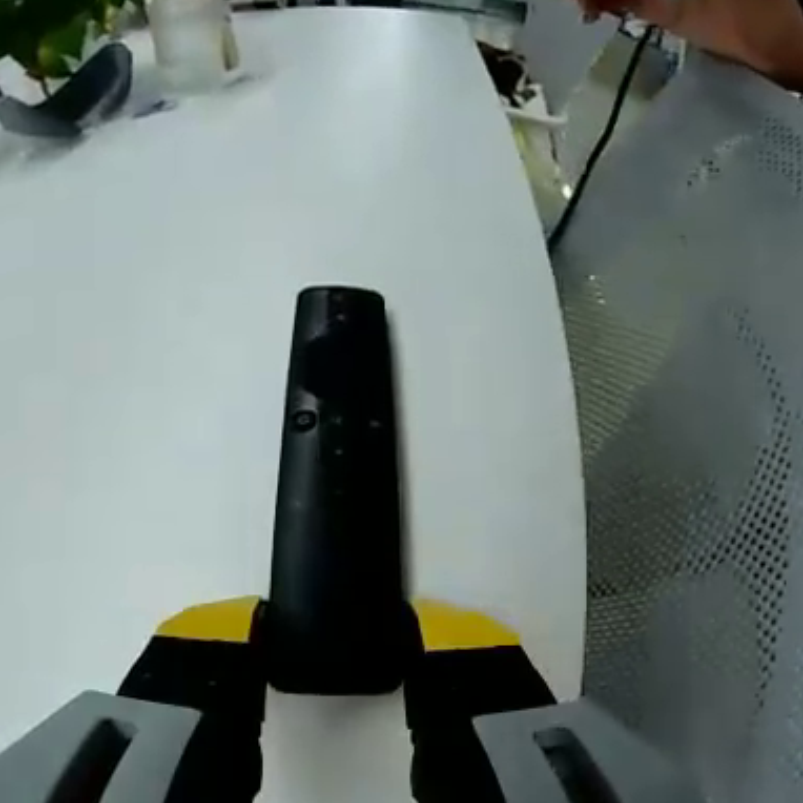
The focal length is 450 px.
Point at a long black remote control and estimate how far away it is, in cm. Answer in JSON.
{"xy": [339, 625], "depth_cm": 10.2}
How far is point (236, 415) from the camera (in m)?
0.171
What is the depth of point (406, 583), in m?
0.132
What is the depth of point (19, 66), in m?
0.340
